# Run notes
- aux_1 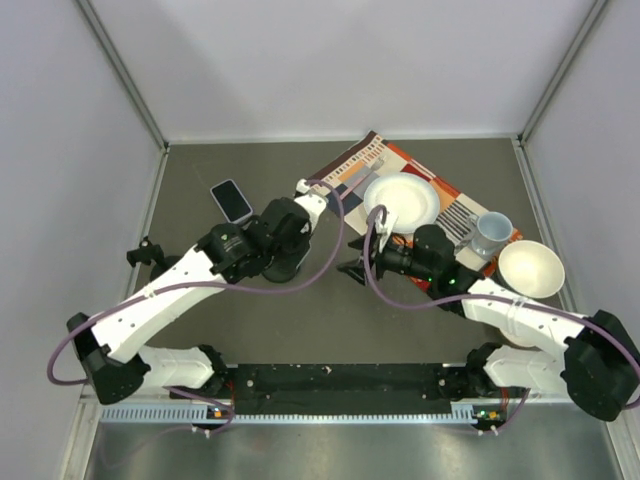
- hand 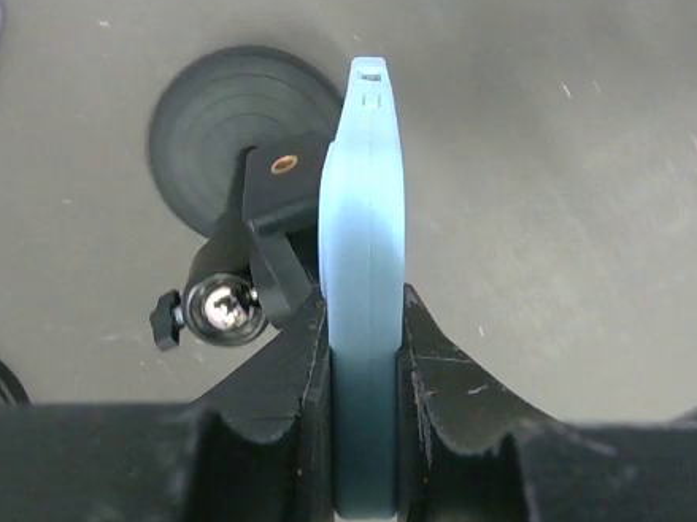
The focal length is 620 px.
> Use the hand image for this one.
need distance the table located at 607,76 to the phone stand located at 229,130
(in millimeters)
Approx. 213mm
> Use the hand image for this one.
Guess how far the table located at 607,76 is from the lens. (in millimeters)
Approx. 319mm
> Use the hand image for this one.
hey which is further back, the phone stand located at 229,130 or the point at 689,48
The phone stand located at 229,130
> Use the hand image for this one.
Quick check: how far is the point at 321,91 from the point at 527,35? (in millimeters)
Approx. 116mm
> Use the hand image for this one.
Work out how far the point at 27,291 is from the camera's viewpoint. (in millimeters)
Approx. 409mm
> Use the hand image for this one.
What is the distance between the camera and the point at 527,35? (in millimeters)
Approx. 321mm
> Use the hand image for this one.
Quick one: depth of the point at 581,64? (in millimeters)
Approx. 320mm
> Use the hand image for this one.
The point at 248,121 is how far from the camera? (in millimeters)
Approx. 358mm
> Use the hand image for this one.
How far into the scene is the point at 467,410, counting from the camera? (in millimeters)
Approx. 76mm
